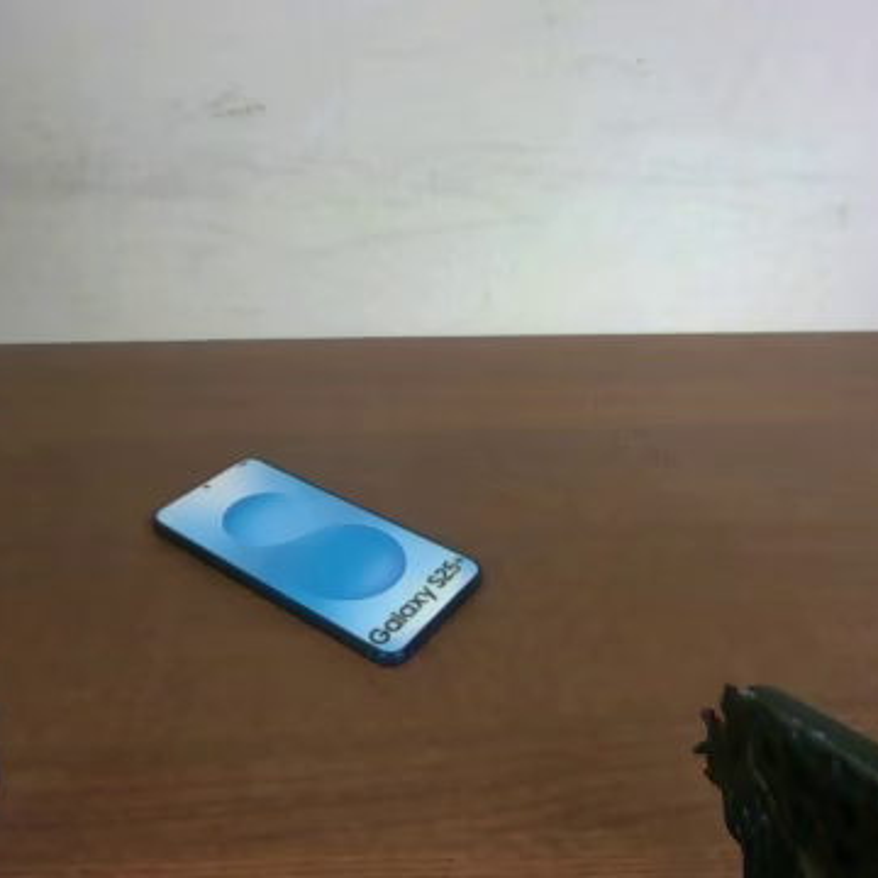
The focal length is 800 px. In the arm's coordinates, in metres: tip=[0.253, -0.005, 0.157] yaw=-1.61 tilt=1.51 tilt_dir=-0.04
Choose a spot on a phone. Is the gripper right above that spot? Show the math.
Phone: pixel (359, 576)
Going straight down, the gripper lands: below the picture
Offset right in the picture ≈ -0.003 m
Offset up in the picture ≈ 0.226 m
Picture right, in the arm's axes = (cos(yaw), sin(yaw)) = (cos(-1.61), sin(-1.61)) = (-0.039, -0.999)
Picture up, in the arm's axes = (-sin(yaw), cos(yaw)) = (0.999, -0.039)
Move = offset right × picture right + offset up × picture up = -0.003 × (-0.039, -0.999) + 0.226 × (0.999, -0.039) = (0.226, -0.006) m
New position = tip + move = (0.253, -0.005) + (0.226, -0.006) = (0.479, -0.011) m
Length of the move = √(0.226² + (-0.006)²) = 0.226 m
Lined up (within 0.02 m)? 0.226 ≥ 0.02, so no
